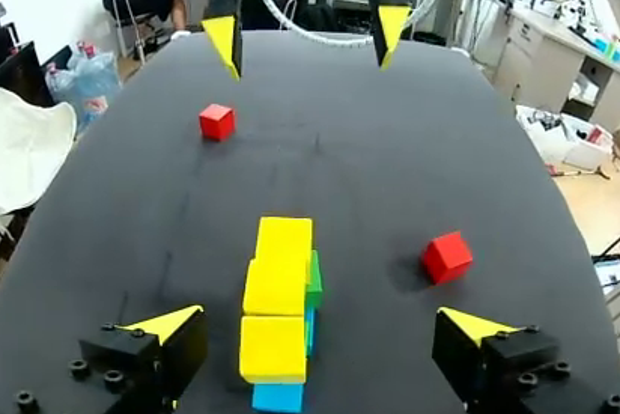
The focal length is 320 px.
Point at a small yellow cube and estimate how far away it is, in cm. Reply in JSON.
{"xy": [282, 235], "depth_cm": 18.0}
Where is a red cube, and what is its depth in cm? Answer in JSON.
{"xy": [446, 258], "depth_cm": 24.2}
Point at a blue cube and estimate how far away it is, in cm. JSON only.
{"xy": [271, 396], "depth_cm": 16.6}
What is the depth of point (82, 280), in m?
0.232
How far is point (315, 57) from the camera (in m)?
0.542
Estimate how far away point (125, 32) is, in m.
2.166
